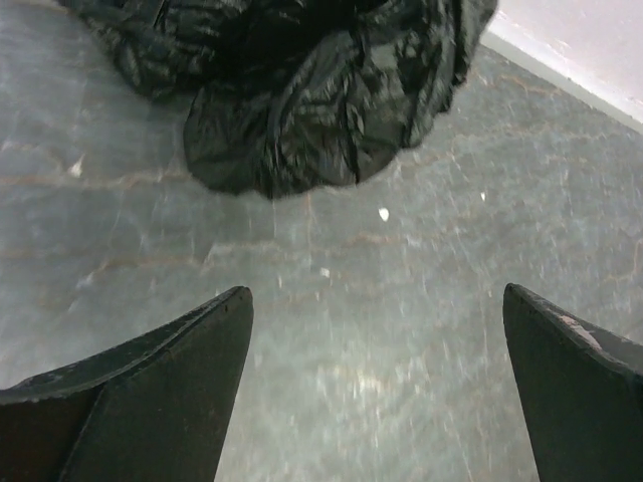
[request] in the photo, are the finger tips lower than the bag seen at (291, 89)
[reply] yes
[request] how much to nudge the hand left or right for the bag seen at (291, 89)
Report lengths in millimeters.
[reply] 29mm to the left
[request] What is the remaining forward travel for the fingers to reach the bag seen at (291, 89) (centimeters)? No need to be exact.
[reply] ~6cm
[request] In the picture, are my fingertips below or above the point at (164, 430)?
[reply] above
